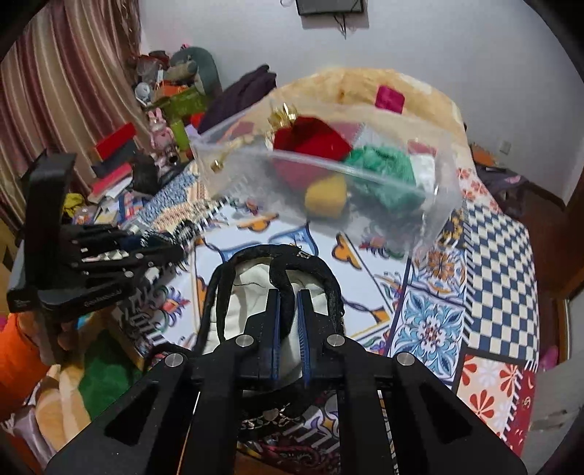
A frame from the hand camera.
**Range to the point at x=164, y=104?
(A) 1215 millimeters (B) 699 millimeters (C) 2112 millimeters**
A

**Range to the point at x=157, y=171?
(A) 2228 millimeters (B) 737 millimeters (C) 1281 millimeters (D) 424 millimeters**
B

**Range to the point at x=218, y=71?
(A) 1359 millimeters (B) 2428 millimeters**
A

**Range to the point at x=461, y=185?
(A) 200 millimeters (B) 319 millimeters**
B

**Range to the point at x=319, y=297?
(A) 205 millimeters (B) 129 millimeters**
B

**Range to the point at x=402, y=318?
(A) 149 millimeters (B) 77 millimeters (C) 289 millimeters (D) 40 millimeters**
A

